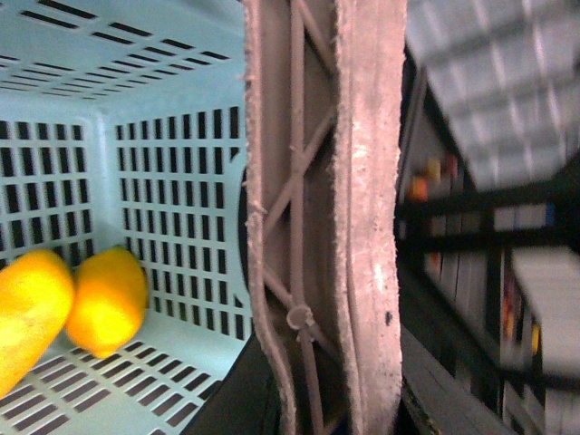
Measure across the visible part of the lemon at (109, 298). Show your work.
Actual size ≈ 9.7 cm
Edge pixels: (98, 357), (119, 247)
Size in the image = √((119 − 98)² + (357 − 247)²) = 112 px
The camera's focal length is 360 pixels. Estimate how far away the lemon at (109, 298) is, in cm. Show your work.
Distance from the camera = focal length × actual size ÷ size in the image = 360 × 9.7 ÷ 112 = 31.2 cm
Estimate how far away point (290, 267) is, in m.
0.07
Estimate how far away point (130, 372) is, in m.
0.30
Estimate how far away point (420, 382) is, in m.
0.07
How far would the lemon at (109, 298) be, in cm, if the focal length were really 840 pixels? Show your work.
Distance from the camera = focal length × actual size ÷ size in the image = 840 × 9.7 ÷ 112 = 72.7 cm
